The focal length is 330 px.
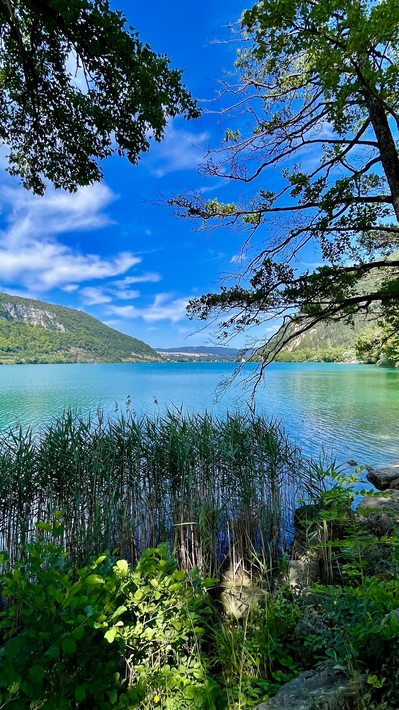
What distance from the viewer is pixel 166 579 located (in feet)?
7.11

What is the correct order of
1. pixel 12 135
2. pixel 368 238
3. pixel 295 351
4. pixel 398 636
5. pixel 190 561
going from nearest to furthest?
pixel 398 636 → pixel 190 561 → pixel 12 135 → pixel 368 238 → pixel 295 351

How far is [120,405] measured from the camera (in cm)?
1995

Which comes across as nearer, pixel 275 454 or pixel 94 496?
pixel 94 496

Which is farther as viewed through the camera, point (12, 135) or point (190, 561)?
point (12, 135)

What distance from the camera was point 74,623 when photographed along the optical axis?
1709 mm

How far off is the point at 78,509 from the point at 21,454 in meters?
1.12

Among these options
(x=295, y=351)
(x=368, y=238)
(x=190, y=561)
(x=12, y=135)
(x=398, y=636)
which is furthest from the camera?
(x=295, y=351)

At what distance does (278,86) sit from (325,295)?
3855 mm

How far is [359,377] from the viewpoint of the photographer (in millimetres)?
46191

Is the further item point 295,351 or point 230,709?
point 295,351

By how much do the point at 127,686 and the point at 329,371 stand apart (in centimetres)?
7065

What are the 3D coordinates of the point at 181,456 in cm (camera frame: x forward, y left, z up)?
(545, 29, -167)

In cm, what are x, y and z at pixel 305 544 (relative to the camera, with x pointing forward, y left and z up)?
(482, -157, -277)

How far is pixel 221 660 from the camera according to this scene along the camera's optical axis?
2.78m

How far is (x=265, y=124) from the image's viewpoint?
5.53 meters

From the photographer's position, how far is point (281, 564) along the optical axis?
4290 mm

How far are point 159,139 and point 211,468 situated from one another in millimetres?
5403

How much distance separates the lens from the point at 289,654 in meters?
2.87

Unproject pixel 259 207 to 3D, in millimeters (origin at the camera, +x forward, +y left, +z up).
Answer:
(5873, -1103, 2717)

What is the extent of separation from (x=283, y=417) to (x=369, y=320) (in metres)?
6.79

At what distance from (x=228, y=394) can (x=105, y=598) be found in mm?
22345

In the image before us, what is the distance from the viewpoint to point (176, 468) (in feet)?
18.6
